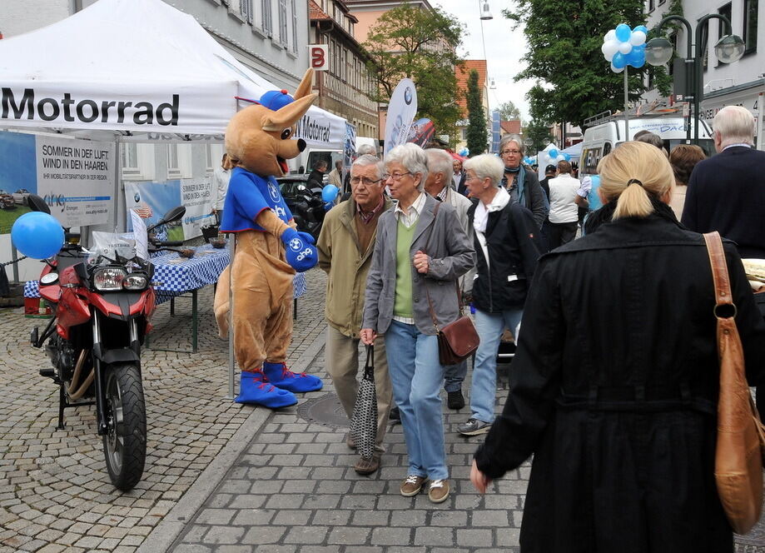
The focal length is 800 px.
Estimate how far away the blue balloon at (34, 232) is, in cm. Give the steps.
Endpoints: (10, 234), (64, 234)
Physical size ≈ 32.7 cm
Size in the image = 64 − 10 = 54 px
Depth = focal length × physical size ÷ size in the image = 800 × 32.7 ÷ 54 = 484.4 cm
